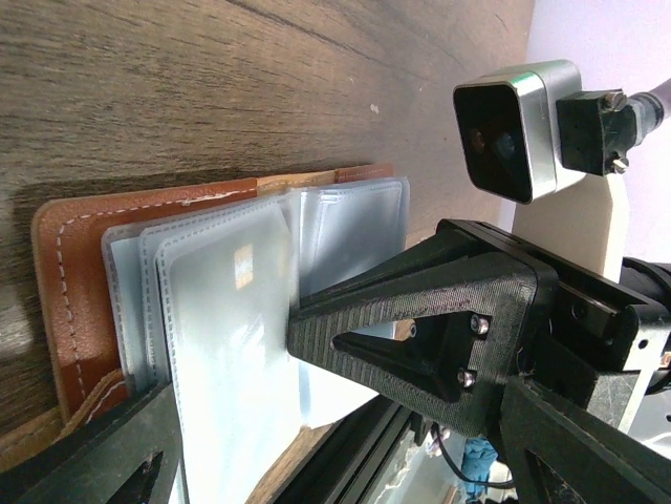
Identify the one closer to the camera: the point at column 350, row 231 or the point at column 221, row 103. Closer: the point at column 221, row 103
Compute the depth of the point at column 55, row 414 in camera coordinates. 8.3 cm or so.
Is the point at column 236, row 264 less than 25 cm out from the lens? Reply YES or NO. YES.
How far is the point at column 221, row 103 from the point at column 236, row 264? It's about 4.2 cm.
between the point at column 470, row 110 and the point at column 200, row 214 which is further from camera The point at column 470, row 110 is more distant.
